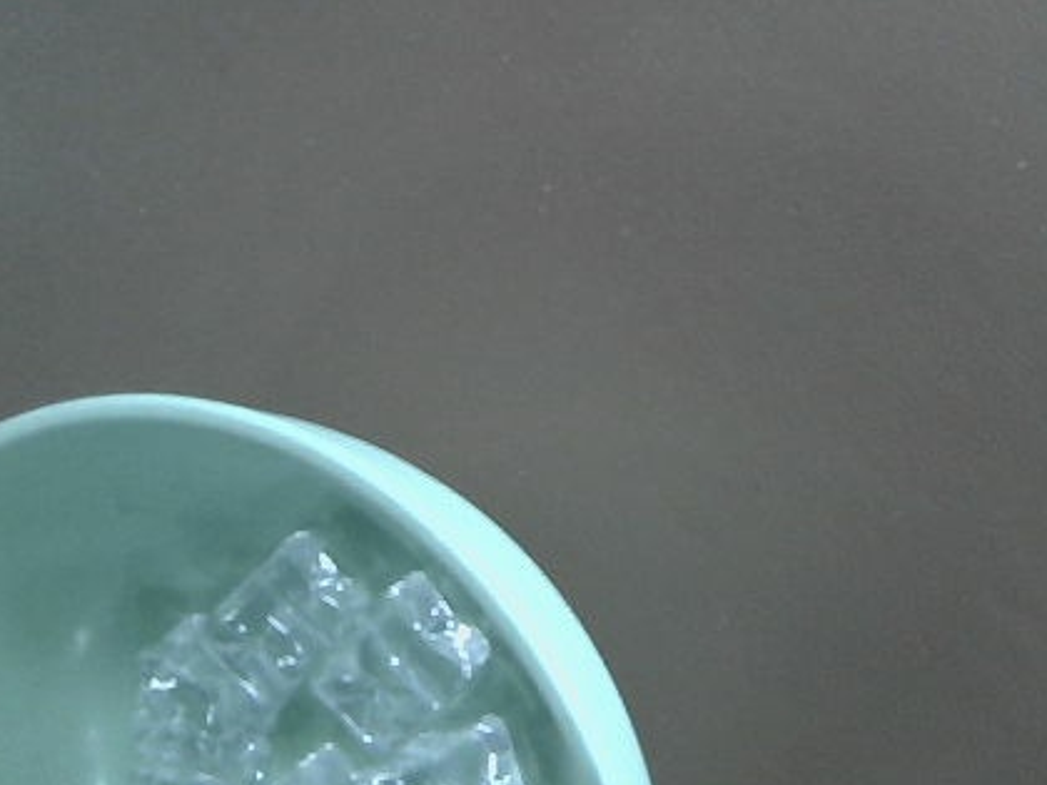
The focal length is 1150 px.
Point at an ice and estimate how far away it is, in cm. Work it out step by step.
Location: (337, 723)
Edges: (140, 700), (509, 700)
Apparent size = 509 − 140 = 369 px
True size ≈ 6.3 cm
Distance from the camera = focal length × true size ÷ apparent size = 1150 × 6.3 ÷ 369 = 19.6 cm
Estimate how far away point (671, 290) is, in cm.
18.9
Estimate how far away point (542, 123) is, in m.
0.20
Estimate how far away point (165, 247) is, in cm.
21.7
